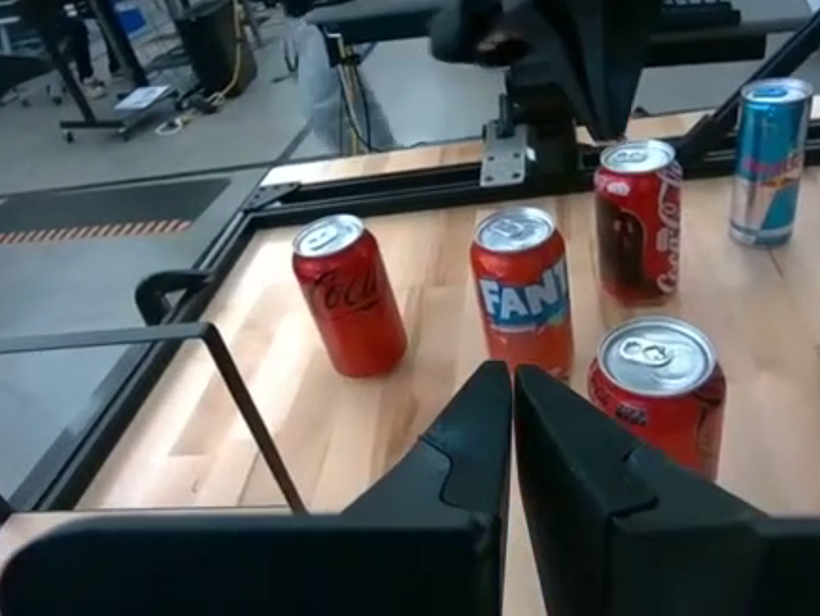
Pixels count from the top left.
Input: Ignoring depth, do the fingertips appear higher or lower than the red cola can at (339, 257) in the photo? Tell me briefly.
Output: In the photo, the fingertips appear lower than the red cola can at (339, 257).
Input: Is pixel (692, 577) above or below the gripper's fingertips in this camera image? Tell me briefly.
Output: Pixel (692, 577) appears below the gripper's fingertips in the camera image.
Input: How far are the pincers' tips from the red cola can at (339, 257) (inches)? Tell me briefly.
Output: Estimated at 13.3 inches.
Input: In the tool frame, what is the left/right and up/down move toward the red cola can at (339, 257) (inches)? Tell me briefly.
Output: Go 3.7 inches to the left and 3.0 inches down.
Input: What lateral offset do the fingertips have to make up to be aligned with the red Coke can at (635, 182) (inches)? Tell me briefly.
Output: Best guess: 4.7 inches to the right.
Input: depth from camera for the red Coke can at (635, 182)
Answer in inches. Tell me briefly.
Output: Estimated at 17.5 inches.
